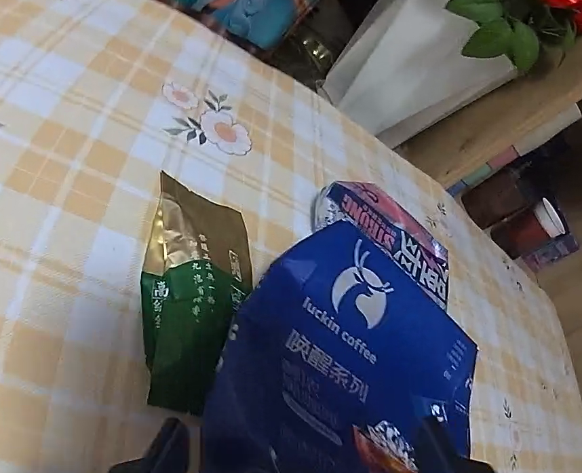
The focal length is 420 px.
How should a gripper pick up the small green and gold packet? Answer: Gently, by its sides, without crushing it
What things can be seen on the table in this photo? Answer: Luckin coffee package, green and gold packet, pink and black package, checked floral tablecloth
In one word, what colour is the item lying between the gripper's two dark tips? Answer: Blue
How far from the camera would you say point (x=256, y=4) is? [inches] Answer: Approximately 13.3 in.
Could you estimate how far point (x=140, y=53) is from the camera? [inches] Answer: Estimated at 10.0 in.
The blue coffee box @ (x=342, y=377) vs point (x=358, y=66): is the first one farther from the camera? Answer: no
